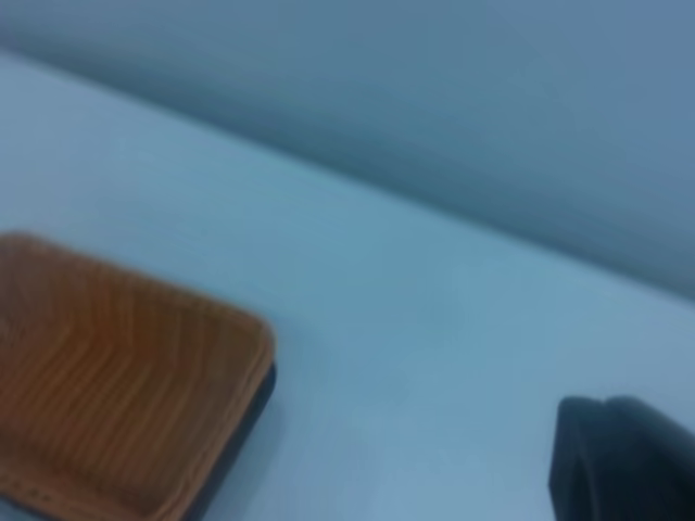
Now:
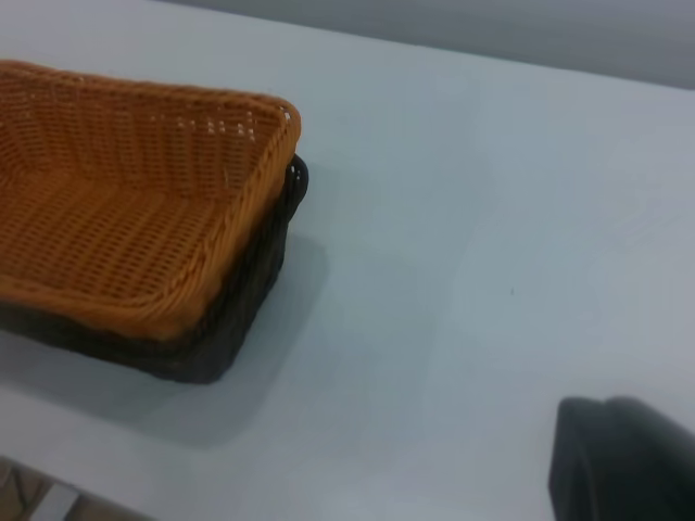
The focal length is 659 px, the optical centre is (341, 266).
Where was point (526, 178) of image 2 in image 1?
[437, 353]
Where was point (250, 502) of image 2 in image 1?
out of view
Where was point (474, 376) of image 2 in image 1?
out of view
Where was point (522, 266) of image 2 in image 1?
[424, 440]
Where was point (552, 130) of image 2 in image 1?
[464, 307]
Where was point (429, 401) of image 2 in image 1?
out of view
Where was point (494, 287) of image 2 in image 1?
[399, 458]
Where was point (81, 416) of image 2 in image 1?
out of view
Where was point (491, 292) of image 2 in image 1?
[396, 463]
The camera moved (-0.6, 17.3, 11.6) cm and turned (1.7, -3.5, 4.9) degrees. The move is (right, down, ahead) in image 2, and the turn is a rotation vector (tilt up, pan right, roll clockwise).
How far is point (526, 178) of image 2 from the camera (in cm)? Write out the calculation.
In image 1: (437, 353)
Lens distortion: small
With the camera's turn undone = (437, 353) rotated by (-1.7, 3.5, -4.9) degrees = (487, 364)
Disparity in y = 364 − 178 = 186 px
Pixels from centre = 364 − 266 = 98 px
Depth = (focal length × move down − pixels from centre × move ahead) ÷ disparity = (659 × 17.3 − 98 × 11.6) ÷ 186 = (11400.7 − 1136.8) ÷ 186 = 10263.9 ÷ 186 = 55.2 cm
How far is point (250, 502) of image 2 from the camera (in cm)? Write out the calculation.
In image 1: out of view, so can't triangulate
Depth ≈ 38.8 cm
